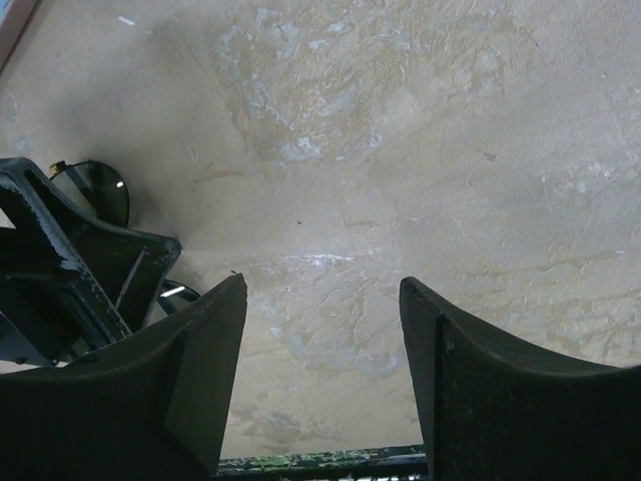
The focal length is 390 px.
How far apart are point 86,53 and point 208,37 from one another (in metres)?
0.08

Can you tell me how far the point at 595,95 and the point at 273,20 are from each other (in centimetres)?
14.5

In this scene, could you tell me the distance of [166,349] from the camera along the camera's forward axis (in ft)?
0.28

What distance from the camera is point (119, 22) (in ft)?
0.67

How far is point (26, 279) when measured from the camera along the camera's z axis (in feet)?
0.55

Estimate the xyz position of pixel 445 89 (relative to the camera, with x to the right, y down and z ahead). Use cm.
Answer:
(5.3, -7.1, 17.7)

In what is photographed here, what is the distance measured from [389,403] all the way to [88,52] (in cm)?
28.8

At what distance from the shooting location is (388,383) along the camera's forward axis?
0.878 ft

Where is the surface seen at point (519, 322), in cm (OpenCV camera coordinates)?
(10.8, 4.3, 21.9)

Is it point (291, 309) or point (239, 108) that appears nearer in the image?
point (239, 108)

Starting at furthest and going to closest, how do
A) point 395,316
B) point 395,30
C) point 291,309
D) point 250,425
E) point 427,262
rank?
point 250,425
point 291,309
point 395,316
point 427,262
point 395,30

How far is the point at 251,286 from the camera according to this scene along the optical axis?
10.29 inches

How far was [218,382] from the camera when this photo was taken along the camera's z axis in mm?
117

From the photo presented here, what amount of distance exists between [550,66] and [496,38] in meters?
0.03

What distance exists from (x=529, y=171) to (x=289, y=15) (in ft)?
0.44

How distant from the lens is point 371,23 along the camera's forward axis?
173 millimetres

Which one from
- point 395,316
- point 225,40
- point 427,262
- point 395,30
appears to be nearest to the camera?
point 395,30

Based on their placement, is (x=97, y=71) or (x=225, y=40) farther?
(x=97, y=71)

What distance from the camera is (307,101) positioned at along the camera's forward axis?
19.7 cm

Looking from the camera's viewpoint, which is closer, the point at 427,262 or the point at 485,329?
the point at 485,329

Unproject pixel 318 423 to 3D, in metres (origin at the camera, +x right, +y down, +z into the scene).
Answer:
(-0.006, 0.139, 0.307)

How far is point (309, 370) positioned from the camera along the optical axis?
283 mm

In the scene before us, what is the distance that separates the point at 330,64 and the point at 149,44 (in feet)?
0.33
